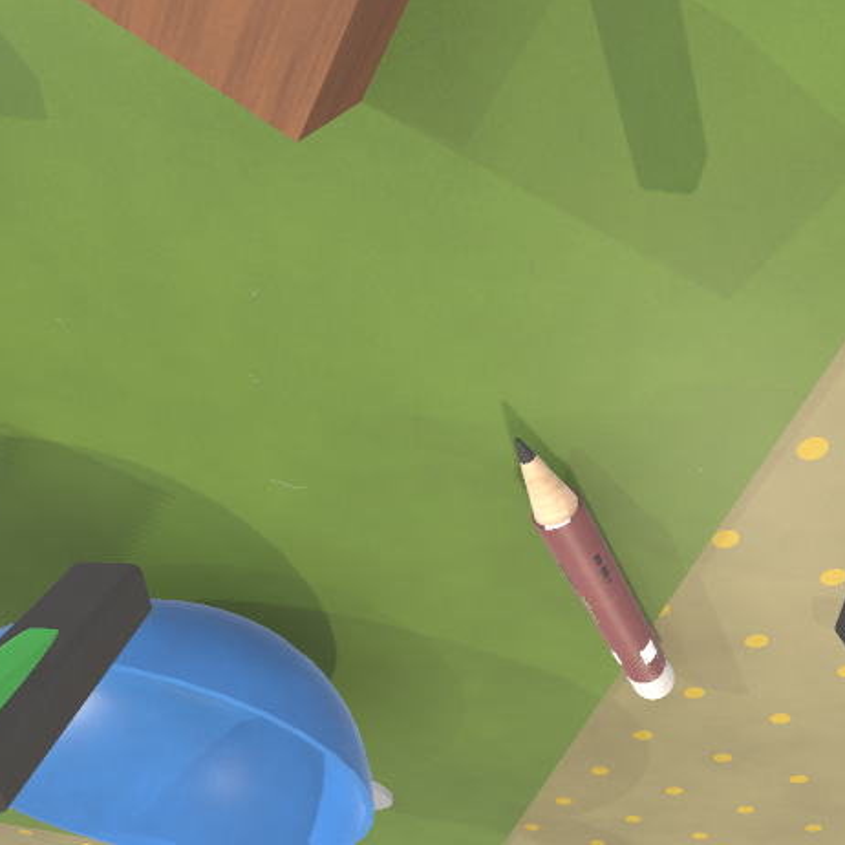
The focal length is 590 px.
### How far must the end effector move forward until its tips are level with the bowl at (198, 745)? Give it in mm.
94 mm

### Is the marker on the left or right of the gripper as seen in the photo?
Right

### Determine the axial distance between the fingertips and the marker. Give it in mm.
57 mm

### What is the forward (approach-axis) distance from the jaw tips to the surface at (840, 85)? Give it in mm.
45 mm

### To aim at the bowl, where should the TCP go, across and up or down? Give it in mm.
Left: 124 mm, down: 166 mm

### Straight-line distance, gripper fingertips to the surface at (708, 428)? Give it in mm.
80 mm

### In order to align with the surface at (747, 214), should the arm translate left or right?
Right

